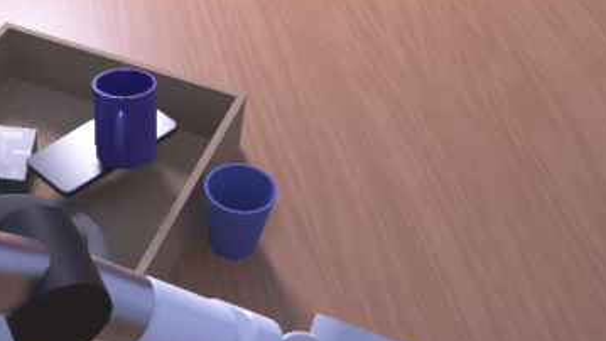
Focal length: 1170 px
camera range to the mug @ 125,119	115 centimetres
camera range to the cup @ 237,194	123 centimetres
camera range to the surface at 41,110	134 centimetres
camera range to the surface at 137,41	147 centimetres
camera range to the surface at 71,36	146 centimetres
